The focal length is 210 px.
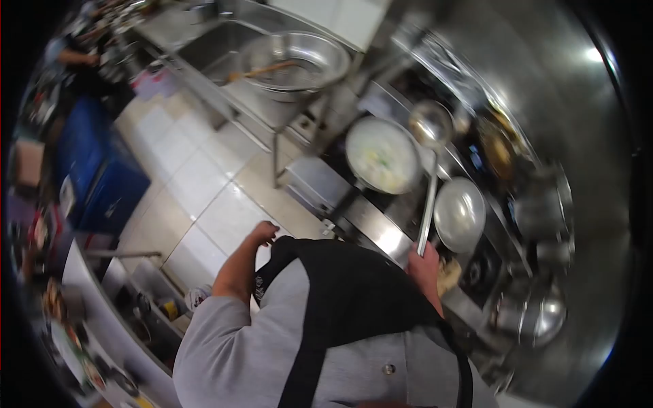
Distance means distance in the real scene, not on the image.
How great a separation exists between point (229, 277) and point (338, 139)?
0.57 metres

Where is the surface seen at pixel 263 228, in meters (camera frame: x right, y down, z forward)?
(-0.194, 0.085, 0.616)

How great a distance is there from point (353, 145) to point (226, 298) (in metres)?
0.57

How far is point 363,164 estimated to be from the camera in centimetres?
67.0

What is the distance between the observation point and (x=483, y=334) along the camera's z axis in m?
0.75

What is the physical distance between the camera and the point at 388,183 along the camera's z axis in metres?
0.68

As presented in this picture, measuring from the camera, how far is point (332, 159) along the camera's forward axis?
0.71 meters

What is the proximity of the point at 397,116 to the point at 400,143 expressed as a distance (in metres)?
0.20

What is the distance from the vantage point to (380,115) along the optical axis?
838 millimetres

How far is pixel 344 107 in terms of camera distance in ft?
2.84

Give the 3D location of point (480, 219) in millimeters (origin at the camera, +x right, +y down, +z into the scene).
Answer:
(660, 80, 722)

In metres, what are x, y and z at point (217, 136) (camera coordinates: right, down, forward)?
(-0.837, -0.499, 1.395)

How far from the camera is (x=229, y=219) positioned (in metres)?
1.23

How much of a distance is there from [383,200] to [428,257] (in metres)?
0.30

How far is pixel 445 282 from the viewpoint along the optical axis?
694 millimetres

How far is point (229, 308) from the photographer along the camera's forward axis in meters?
0.25

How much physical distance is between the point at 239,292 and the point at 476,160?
42.33 inches
